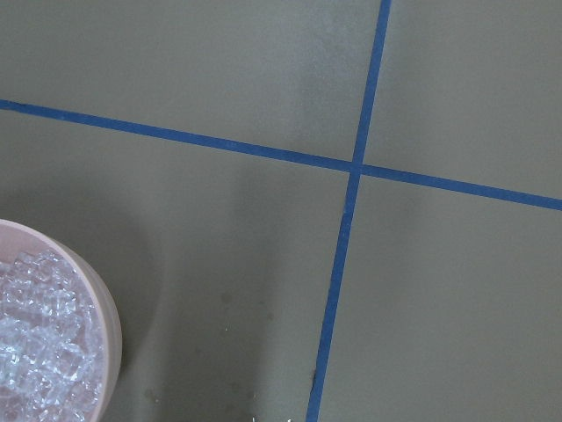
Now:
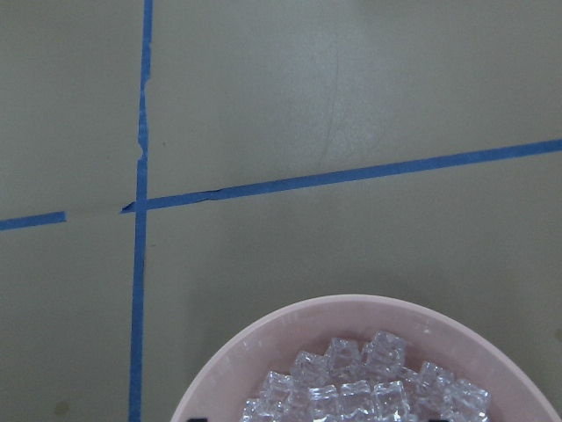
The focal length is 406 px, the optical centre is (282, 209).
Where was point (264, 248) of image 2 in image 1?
[40, 165]
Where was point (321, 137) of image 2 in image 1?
[121, 86]
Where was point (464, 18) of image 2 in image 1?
[284, 18]
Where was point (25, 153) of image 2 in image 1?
out of view
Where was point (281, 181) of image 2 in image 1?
[74, 114]
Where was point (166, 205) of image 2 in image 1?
out of view
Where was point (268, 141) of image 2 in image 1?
[77, 74]
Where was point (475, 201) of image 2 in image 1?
[214, 182]
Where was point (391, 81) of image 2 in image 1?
[198, 55]
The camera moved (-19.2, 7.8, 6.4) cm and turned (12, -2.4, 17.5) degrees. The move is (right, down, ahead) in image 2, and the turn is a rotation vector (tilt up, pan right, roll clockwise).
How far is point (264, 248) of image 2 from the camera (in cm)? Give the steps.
Match in image 1: (40, 165)
Lens distortion: small
Without the rotation = (40, 165) rotated by (-12, 2.4, -17.5) degrees = (69, 321)
Shift in x = 69 - 264 = -195 px
Pixels from centre = 69 - 282 = -213 px
Depth = (focal length * move right - pixels from centre * move ahead) / shift = (406 * (-19.2) - (-213) * 6.4) / (-195) = (-7795.2 - (-1363.2)) / (-195) = -6432 / (-195) = 33.0 cm
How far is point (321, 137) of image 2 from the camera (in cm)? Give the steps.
Match in image 1: (121, 86)
Lens distortion: small
Without the rotation = (121, 86) rotated by (-12, 2.4, -17.5) degrees = (129, 223)
Shift in x = 129 - 321 = -192 px
Pixels from centre = 129 - 282 = -153 px
Depth = (focal length * move right - pixels from centre * move ahead) / shift = (406 * (-19.2) - (-153) * 6.4) / (-192) = (-7795.2 - (-979.2)) / (-192) = -6816 / (-192) = 35.5 cm
